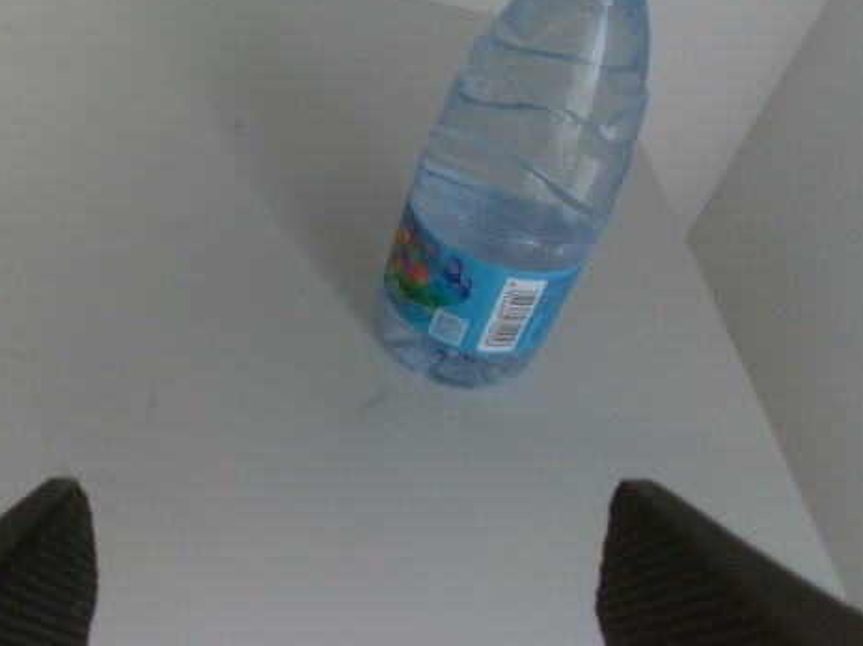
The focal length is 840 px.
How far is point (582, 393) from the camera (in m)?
0.323
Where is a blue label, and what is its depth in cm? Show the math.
Pixel: (481, 304)
Edges: (388, 261), (551, 319)
Span in pixels = sqrt((551 - 388)**2 + (319 - 261)**2) = 173 px
Physical span ~ 5.9 cm
Distance = focal length * physical span / span in pixels = 840 * 5.9 / 173 = 28.6 cm
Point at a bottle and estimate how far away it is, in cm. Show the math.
Pixel: (526, 155)
Edges: (430, 131), (612, 203)
Span in pixels = sqrt((612 - 430)**2 + (203 - 131)**2) = 196 px
Physical span ~ 6.2 cm
Distance = focal length * physical span / span in pixels = 840 * 6.2 / 196 = 26.6 cm
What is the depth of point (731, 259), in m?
0.625
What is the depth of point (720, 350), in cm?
36.1
